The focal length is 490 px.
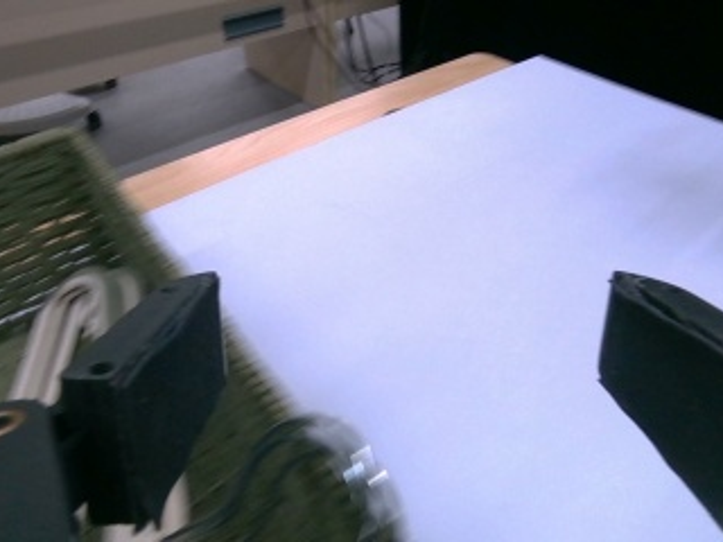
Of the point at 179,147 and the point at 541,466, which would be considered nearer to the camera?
the point at 541,466

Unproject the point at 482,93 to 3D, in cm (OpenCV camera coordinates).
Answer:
(14.9, -21.8, 60.2)

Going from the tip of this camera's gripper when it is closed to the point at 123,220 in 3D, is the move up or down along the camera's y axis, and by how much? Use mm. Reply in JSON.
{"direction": "up", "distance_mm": 34}

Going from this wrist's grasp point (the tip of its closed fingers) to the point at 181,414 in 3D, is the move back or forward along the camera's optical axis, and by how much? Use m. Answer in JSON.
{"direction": "back", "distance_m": 0.036}

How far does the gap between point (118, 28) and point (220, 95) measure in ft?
2.238

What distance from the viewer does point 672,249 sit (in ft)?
1.305

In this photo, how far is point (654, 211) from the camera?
436mm

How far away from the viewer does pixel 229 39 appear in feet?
4.837

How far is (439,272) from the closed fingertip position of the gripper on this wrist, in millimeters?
268

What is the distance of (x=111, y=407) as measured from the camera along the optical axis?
2.45 inches

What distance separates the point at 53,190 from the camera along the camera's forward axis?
0.298 m

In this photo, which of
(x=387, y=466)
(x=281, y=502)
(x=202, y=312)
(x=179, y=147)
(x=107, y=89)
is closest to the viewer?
(x=202, y=312)

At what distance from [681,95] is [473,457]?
38.68 inches

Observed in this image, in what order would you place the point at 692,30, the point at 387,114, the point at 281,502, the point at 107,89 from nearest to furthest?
1. the point at 281,502
2. the point at 387,114
3. the point at 692,30
4. the point at 107,89

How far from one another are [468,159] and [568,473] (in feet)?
1.051

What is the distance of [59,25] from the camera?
1.187 m

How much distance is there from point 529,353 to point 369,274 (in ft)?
0.420

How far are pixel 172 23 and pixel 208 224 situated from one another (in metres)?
1.195

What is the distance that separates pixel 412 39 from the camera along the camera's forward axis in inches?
60.37

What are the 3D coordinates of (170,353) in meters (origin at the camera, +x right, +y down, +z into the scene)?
(-0.029, 0.013, 0.074)

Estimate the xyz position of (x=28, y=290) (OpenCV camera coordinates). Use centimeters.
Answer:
(-22.0, 1.3, 32.2)

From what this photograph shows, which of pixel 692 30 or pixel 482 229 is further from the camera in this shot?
pixel 692 30

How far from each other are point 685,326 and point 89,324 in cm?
31.9

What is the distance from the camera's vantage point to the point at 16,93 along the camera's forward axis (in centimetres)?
120.8

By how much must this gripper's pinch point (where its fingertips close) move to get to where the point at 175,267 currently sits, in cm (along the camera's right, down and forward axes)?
(-8.9, -0.9, 9.6)

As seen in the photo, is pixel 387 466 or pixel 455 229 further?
pixel 455 229

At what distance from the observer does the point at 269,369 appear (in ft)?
1.022
